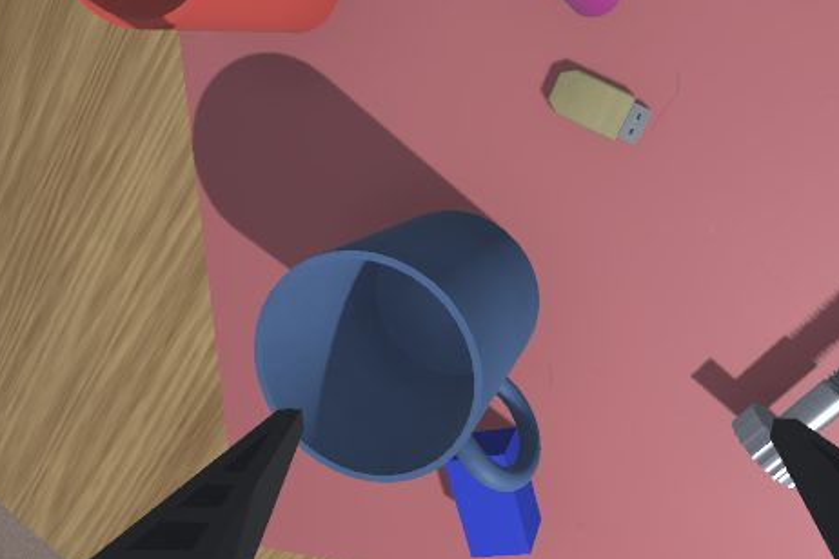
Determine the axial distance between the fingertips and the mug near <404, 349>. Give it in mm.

200 mm

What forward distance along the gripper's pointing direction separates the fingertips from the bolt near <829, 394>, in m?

0.131 m

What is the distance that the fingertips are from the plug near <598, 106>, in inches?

7.8 in

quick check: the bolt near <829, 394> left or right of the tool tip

right

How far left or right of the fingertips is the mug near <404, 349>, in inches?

left by 2.3 in

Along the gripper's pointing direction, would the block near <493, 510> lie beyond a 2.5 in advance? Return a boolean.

true

